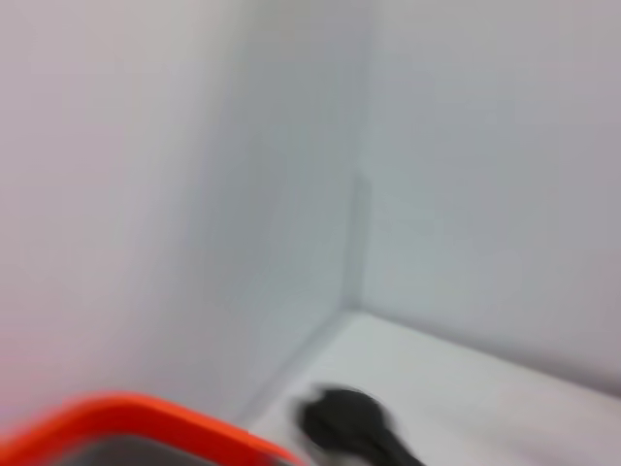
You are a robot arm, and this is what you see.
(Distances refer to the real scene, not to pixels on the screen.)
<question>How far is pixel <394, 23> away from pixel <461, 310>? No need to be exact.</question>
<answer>397 millimeters</answer>
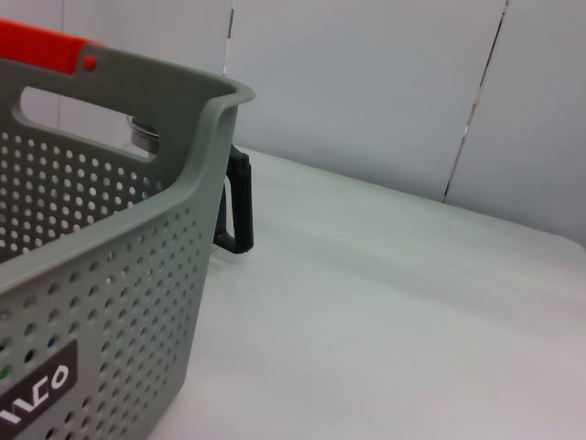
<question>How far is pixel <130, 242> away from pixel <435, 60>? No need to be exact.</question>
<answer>688 millimeters</answer>
